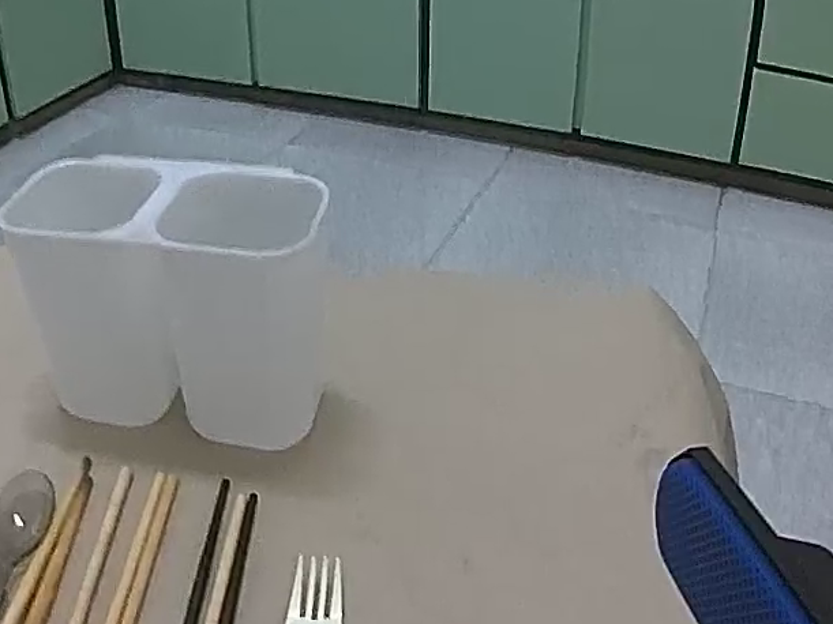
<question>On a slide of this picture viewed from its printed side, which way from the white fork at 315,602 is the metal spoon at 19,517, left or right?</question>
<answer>Left</answer>
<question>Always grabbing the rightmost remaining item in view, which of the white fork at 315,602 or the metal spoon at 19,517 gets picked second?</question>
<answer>The metal spoon</answer>
